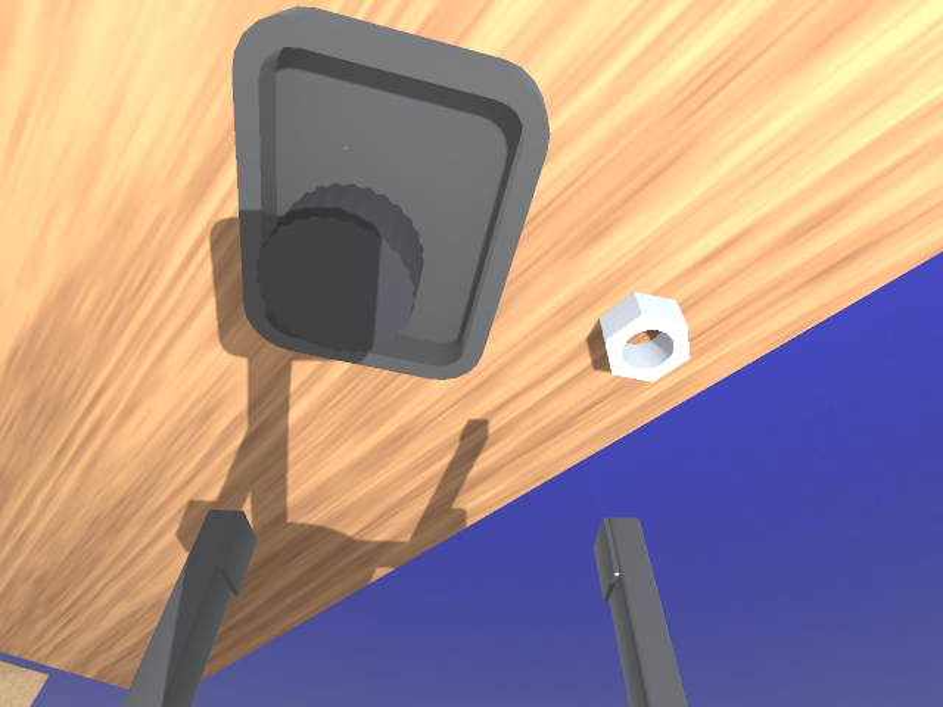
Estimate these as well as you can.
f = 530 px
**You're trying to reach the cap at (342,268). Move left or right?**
Left.

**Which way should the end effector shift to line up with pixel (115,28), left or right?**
Pretty sure it's left.

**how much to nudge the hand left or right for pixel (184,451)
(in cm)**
I'd say 15.2 cm to the left.

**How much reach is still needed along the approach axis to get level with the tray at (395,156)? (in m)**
Still 0.117 m.

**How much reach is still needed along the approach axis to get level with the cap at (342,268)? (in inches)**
Around 3.5 in to go.

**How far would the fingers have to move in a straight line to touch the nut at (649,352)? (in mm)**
It's 143 mm.

